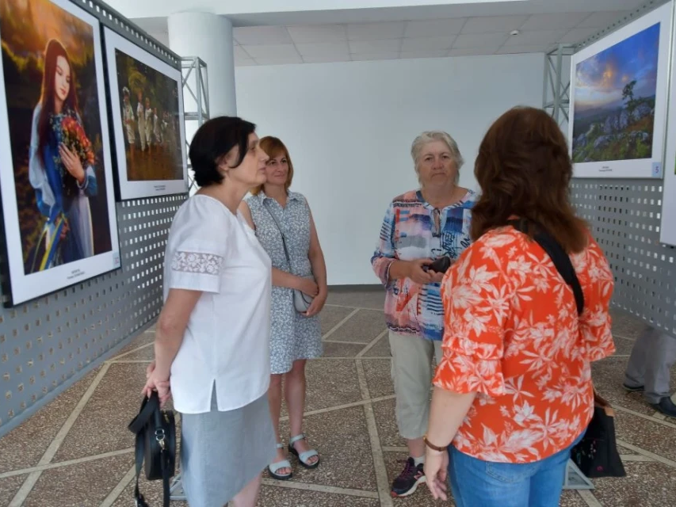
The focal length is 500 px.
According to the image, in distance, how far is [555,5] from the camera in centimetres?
485

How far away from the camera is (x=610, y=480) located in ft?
8.25

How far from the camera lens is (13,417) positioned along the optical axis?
123 cm

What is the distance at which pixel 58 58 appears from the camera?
1374 millimetres

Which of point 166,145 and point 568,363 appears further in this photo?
point 166,145

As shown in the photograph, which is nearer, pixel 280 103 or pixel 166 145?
pixel 166 145

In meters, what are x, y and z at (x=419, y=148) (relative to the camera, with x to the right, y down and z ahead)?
(0.37, -0.48, 2.25)

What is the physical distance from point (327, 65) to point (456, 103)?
6.23 ft

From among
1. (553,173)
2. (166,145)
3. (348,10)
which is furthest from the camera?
(348,10)

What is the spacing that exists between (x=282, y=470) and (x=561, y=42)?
20.9 ft

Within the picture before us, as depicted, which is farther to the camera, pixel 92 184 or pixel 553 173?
pixel 92 184

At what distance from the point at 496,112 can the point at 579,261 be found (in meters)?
6.48

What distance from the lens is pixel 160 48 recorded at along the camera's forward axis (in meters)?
2.17

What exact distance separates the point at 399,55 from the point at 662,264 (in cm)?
574

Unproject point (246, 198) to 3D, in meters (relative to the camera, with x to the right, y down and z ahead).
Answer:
(-0.46, -0.28, 2.50)

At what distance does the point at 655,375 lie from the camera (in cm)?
325

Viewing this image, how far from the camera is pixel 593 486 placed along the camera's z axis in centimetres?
245

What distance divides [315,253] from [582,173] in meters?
1.37

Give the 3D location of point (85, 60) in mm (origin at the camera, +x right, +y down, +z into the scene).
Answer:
(-773, -592, 1526)

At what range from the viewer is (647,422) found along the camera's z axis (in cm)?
311

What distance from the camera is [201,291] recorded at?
141 centimetres

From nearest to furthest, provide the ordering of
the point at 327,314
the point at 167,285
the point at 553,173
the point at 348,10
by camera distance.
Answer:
1. the point at 553,173
2. the point at 167,285
3. the point at 348,10
4. the point at 327,314

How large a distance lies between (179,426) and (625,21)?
3177mm
